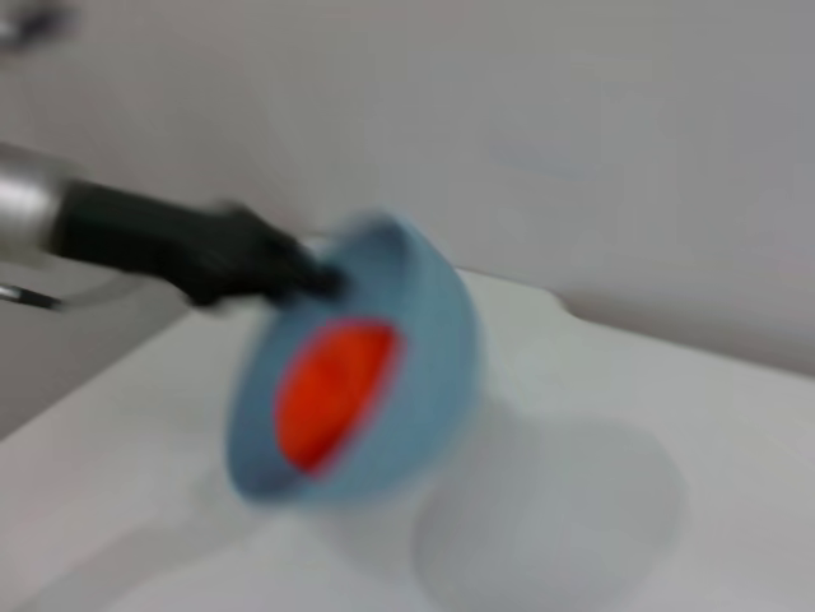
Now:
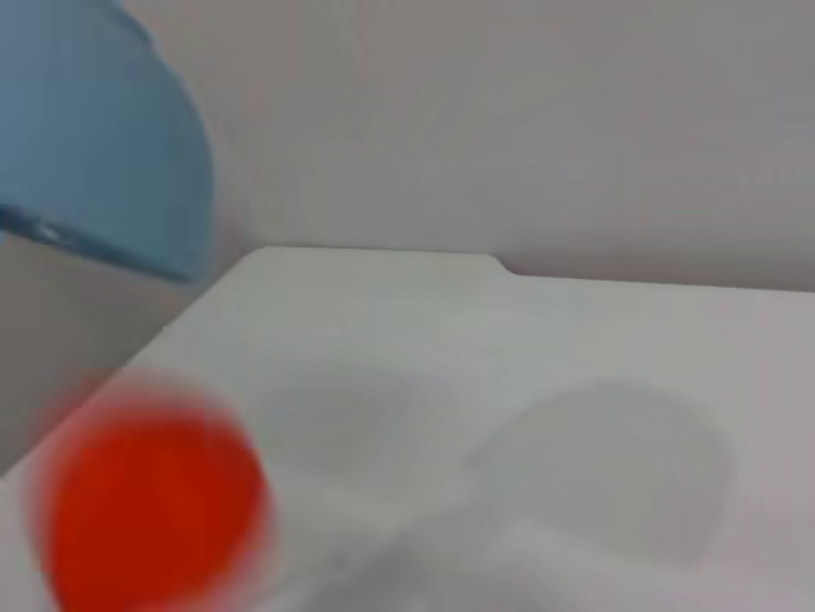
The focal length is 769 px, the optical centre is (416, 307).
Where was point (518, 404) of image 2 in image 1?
[554, 448]
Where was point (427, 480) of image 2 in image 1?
[452, 510]
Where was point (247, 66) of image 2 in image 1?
[322, 58]
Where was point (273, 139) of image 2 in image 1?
[335, 133]
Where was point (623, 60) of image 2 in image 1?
[715, 120]
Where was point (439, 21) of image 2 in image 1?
[530, 49]
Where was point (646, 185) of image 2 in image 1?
[714, 245]
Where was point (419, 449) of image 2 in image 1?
[446, 476]
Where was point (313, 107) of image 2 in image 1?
[383, 110]
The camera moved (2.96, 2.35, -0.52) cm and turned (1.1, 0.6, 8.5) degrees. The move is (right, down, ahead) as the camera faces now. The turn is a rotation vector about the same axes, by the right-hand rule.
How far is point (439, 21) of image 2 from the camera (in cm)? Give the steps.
In image 1: (530, 49)
Lens distortion: small
Without the rotation = (530, 49) rotated by (-1.1, -0.6, -8.5) degrees = (483, 52)
Disparity in x = 483 - 439 = 44 px
Pixels from centre = 483 - 416 = 67 px
Depth = (focal length * move right - pixels from centre * move ahead) / disparity = (769 * 2.96 - 67 * (-0.52)) / 44 = (2276.24 - (-34.84)) / 44 = 2311.08 / 44 = 52.5 cm
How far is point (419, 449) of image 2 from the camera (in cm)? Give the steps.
In image 1: (446, 476)
Lens distortion: small
Without the rotation = (446, 476) rotated by (-1.1, -0.6, -8.5) degrees = (464, 486)
Disparity in x = 464 - 419 = 45 px
Pixels from centre = 464 - 416 = 48 px
Depth = (focal length * move right - pixels from centre * move ahead) / disparity = (769 * 2.96 - 48 * (-0.52)) / 45 = (2276.24 - (-24.96)) / 45 = 2301.2 / 45 = 51.1 cm
